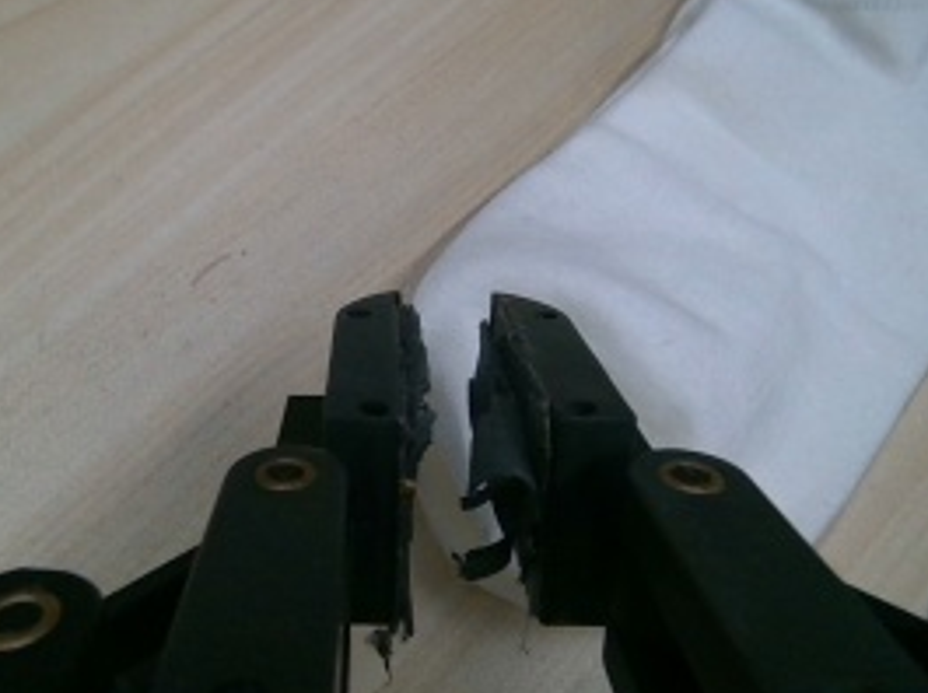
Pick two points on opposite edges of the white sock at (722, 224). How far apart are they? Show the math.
Real size ≈ 8.2 cm
Edge pixels: (604, 111), (906, 398)
Size in the image = √((906 − 604)² + (398 − 111)²) = 417 px
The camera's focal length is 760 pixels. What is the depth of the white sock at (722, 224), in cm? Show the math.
Distance = focal length × real size / size in the image = 760 × 8.2 / 417 = 14.9 cm
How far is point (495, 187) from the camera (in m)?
0.157
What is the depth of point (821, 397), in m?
0.127
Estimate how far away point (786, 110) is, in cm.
16.1
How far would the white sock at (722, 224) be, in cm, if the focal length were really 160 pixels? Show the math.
Distance = focal length × real size / size in the image = 160 × 8.2 / 417 = 3.1 cm
